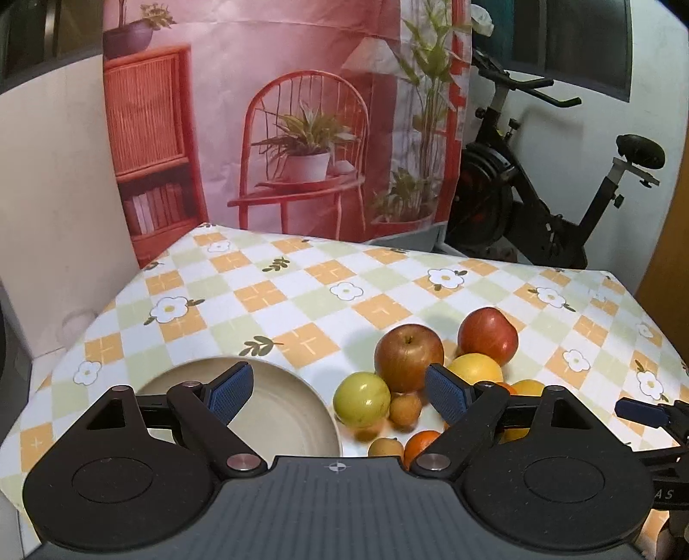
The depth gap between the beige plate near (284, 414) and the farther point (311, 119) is 548 mm.
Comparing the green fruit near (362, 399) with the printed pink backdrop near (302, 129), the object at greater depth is the printed pink backdrop.
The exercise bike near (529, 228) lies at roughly 1153 mm from the camera.
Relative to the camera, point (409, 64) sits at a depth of 866 mm.
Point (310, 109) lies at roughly 793 mm from the camera.
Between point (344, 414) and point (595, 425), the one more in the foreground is point (595, 425).
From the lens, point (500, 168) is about 1157 mm away.
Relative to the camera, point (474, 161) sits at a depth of 1240 mm.
